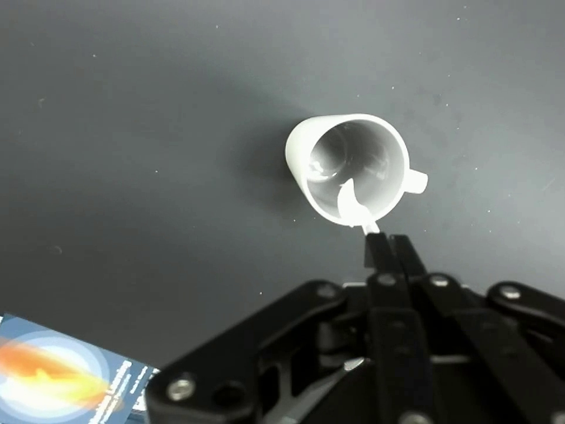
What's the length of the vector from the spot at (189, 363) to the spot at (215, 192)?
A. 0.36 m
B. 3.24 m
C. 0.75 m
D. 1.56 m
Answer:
A
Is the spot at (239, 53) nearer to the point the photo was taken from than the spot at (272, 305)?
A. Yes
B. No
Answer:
B
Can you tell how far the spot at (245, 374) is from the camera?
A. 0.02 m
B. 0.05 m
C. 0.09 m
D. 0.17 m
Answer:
C
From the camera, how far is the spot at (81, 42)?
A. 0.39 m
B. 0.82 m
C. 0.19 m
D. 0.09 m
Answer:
A
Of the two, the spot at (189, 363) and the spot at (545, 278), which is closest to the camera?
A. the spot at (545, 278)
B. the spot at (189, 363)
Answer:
B
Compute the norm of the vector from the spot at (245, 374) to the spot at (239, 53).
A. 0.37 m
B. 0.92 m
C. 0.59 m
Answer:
A
